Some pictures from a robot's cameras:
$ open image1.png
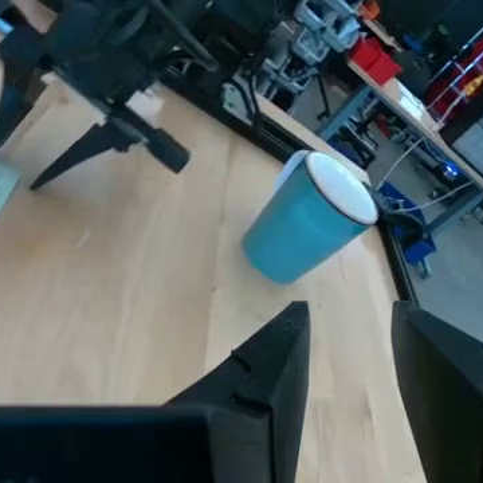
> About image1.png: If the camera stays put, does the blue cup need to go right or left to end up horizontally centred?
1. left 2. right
1. left
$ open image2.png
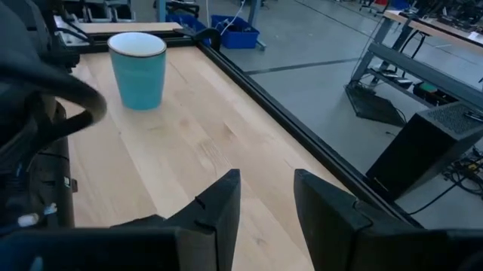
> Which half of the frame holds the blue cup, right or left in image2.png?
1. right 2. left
2. left
